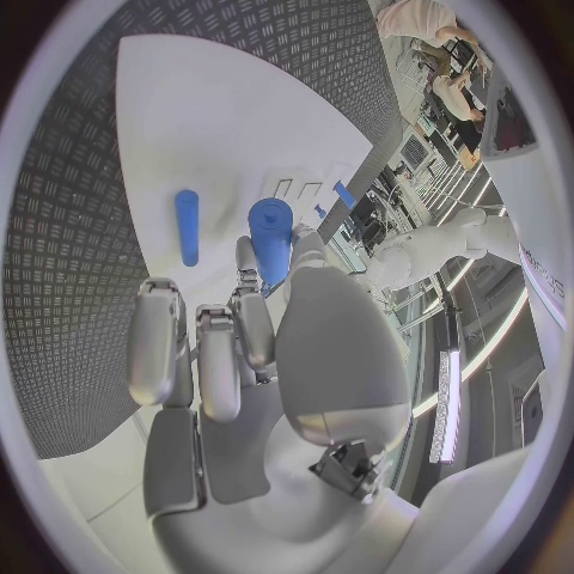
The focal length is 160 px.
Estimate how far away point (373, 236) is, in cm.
160.4
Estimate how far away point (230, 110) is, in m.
0.067
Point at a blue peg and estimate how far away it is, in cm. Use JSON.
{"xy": [185, 224], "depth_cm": 8.7}
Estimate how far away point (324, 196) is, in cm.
26.6
